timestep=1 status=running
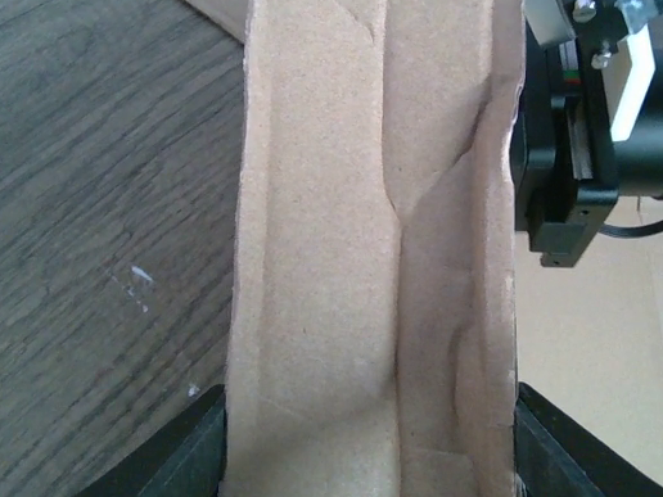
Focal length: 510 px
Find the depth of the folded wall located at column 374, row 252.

0.091 m

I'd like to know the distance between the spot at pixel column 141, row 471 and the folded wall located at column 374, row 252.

0.049 m

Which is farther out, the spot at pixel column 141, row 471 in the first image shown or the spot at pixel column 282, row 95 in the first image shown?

the spot at pixel column 282, row 95 in the first image shown

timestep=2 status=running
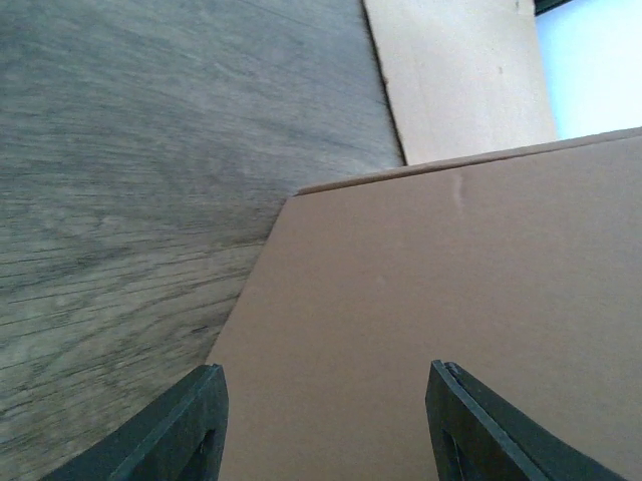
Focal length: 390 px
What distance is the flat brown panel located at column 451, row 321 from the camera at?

0.124 m

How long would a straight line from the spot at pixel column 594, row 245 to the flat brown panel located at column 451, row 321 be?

0.048 m

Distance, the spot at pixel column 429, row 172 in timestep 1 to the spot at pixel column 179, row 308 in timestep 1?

0.201 m

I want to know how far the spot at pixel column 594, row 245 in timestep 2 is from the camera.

0.117 m

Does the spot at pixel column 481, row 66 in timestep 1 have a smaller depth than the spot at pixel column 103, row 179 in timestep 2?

yes

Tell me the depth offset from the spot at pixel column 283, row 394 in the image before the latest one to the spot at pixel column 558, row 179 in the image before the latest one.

0.081 m

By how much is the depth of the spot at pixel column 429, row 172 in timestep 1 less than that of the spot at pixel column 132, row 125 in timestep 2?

0.078 m

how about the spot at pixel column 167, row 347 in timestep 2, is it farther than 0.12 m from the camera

yes

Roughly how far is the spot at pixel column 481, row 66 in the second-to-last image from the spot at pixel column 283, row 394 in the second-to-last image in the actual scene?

0.068 m

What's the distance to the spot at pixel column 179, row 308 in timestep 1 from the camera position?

0.263 m

